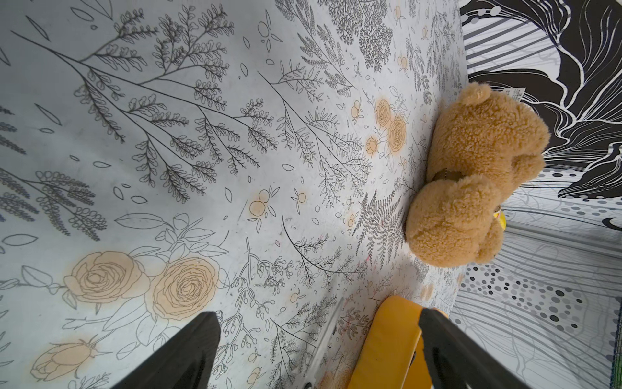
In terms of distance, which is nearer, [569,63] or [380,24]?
[380,24]

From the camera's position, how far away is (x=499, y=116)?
0.894 ft

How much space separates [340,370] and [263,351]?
0.151m

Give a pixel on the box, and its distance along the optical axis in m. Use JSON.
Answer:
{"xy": [390, 336], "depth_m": 0.295}

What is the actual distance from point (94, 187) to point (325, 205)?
15.9cm

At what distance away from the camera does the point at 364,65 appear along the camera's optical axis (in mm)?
216

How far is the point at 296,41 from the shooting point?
162mm

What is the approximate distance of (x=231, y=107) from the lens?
139 mm

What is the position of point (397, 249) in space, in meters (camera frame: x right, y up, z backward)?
(0.128, -0.078, -0.340)

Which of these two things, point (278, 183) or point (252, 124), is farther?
point (278, 183)

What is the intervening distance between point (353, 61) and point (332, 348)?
297mm

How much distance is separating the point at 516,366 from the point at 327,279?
28.50 inches

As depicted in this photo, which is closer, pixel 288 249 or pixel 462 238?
pixel 288 249

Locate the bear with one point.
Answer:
(478, 174)

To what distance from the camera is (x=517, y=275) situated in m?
0.680

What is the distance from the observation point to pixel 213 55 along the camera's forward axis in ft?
0.418

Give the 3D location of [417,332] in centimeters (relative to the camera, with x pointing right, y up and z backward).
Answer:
(3.9, -4.9, -8.4)

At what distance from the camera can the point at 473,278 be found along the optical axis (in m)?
0.736

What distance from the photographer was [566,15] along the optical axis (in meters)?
0.311
